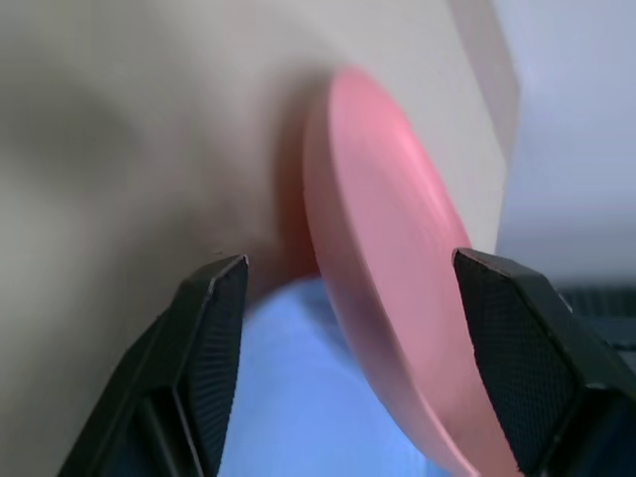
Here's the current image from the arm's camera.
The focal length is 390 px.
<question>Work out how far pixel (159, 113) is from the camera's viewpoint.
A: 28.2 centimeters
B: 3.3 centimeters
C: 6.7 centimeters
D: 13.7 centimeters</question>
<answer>D: 13.7 centimeters</answer>
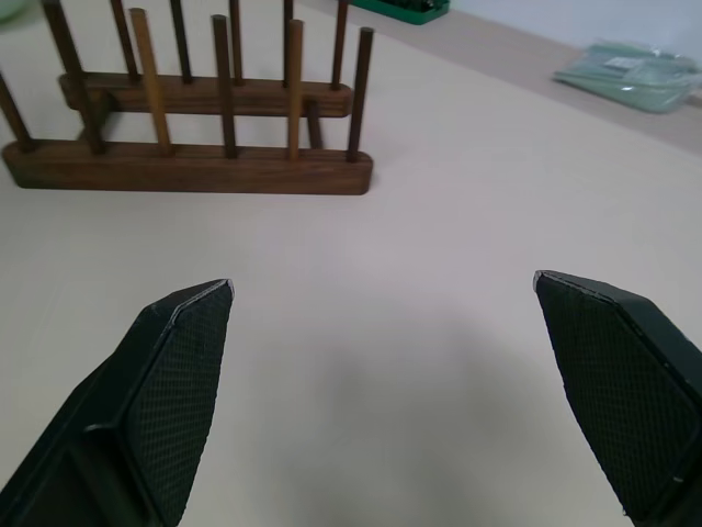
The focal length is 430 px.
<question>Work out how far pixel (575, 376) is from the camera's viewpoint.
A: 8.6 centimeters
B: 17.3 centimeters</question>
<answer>A: 8.6 centimeters</answer>
